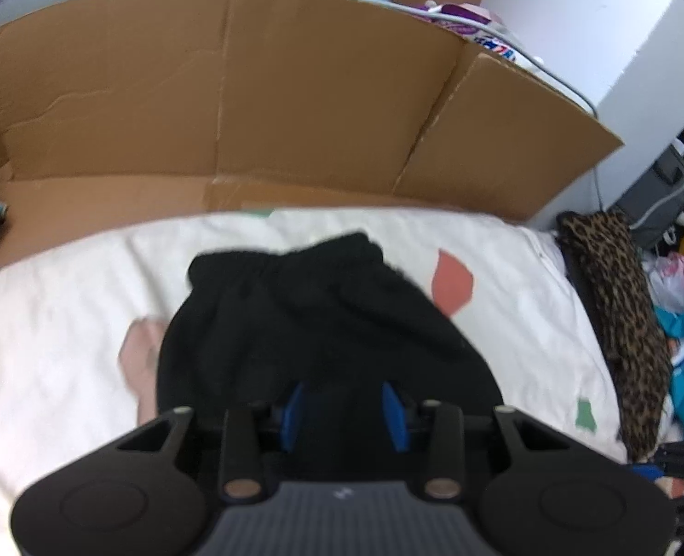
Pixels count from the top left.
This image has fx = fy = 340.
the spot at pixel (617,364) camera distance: 31 centimetres
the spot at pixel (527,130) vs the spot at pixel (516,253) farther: the spot at pixel (516,253)
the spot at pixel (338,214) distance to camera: 32 centimetres
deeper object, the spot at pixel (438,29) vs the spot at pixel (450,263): the spot at pixel (450,263)
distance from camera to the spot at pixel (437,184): 37 centimetres
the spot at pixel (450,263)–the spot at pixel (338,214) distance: 12 centimetres
